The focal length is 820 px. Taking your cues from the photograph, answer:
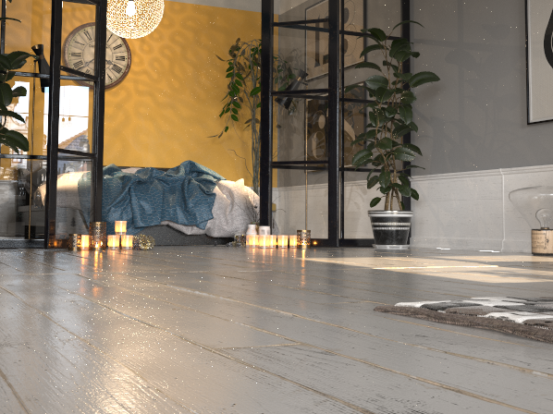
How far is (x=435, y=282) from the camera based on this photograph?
8.98ft

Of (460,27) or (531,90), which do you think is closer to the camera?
(531,90)

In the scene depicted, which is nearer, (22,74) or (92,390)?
(92,390)

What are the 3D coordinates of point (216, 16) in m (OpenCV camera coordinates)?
(-0.68, -2.16, 9.14)

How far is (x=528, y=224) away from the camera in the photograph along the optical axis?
17.2ft

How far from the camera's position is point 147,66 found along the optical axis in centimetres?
878

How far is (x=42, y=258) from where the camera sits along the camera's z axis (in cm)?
421

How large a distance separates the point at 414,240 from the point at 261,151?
1.55m

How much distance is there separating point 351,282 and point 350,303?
72 centimetres

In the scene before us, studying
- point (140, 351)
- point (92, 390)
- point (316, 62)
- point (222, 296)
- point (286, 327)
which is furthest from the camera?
point (316, 62)

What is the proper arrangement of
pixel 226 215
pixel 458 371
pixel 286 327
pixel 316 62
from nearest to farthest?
pixel 458 371, pixel 286 327, pixel 316 62, pixel 226 215

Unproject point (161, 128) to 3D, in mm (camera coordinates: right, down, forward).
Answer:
(-1251, -850, 8849)

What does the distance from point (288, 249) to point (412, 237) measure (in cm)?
137

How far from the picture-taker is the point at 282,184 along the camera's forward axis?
6384 mm

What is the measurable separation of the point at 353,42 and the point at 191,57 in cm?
272

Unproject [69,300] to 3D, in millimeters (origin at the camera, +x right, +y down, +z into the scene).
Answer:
(-503, 227, 2008)

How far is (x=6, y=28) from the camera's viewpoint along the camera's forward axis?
562 centimetres

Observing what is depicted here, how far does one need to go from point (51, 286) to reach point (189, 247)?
396cm

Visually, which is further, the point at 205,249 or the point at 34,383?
the point at 205,249

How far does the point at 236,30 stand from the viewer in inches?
363

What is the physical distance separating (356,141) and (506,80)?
123 cm

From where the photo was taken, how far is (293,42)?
6.38 meters

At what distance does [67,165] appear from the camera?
5.49 m
